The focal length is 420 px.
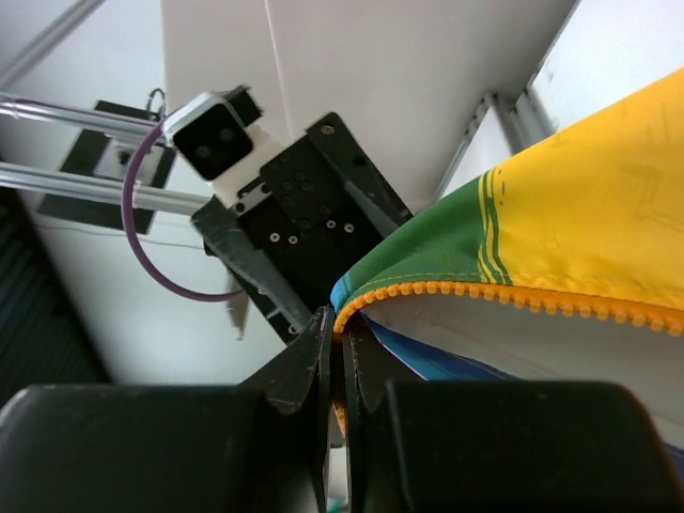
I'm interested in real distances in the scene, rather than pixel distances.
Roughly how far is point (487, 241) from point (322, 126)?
0.495ft

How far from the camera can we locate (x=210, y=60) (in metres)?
0.73

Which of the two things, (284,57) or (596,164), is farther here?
(284,57)

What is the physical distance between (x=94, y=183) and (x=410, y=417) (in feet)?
3.51

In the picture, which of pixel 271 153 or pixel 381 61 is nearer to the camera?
pixel 271 153

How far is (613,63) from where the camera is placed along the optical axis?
39.9 cm

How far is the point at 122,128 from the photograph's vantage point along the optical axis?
1014mm

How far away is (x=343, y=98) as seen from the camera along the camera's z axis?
709 millimetres

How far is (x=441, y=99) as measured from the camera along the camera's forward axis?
694 mm

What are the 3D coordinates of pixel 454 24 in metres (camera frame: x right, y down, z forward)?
(0.166, -0.328, 0.594)

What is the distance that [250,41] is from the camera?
69.6 centimetres

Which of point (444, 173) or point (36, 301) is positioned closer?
point (444, 173)

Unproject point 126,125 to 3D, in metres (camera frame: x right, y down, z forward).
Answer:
(-0.514, -0.314, 1.015)

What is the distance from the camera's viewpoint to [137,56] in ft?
7.61

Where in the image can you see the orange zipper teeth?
(428, 291)

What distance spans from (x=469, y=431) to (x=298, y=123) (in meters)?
0.77

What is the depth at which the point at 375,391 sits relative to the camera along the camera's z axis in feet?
0.24

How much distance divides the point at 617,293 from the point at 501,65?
2.085 ft
